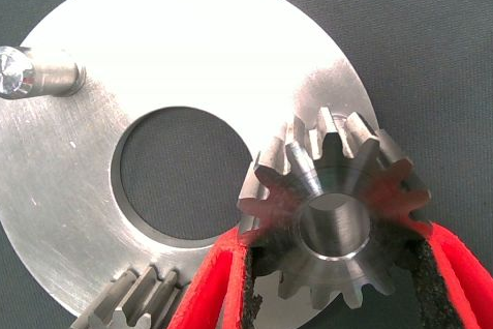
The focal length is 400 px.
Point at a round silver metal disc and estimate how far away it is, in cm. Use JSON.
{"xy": [206, 41], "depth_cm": 12.5}
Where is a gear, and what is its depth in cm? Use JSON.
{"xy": [346, 189], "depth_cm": 7.8}
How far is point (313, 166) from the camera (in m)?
0.08
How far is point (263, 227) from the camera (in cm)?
8.1
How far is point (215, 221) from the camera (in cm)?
14.3
